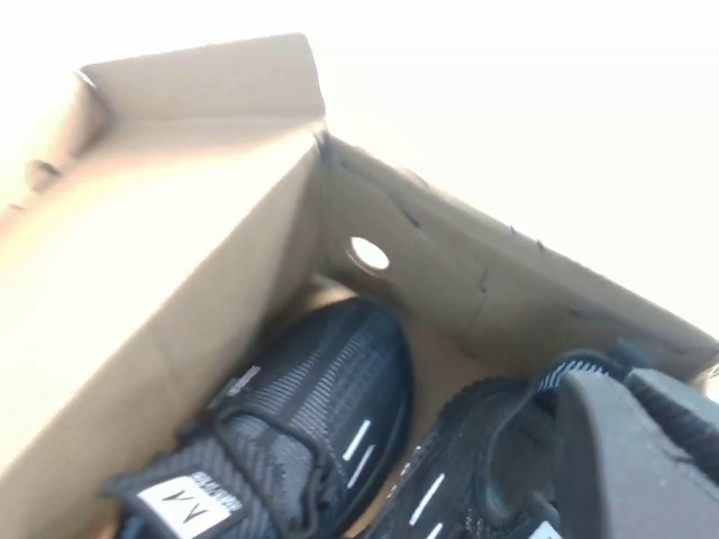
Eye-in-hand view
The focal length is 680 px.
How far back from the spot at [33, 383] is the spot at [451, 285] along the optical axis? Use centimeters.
Around 8.2 cm
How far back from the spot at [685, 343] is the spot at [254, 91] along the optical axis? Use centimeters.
Around 5.7 cm
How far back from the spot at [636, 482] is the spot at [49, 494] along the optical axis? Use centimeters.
Around 20.1 cm
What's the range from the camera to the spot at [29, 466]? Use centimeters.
Around 25.9 cm
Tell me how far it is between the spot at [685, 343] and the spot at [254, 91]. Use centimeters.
Around 23.3 cm
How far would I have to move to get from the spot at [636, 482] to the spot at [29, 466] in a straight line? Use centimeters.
Around 24.4 cm
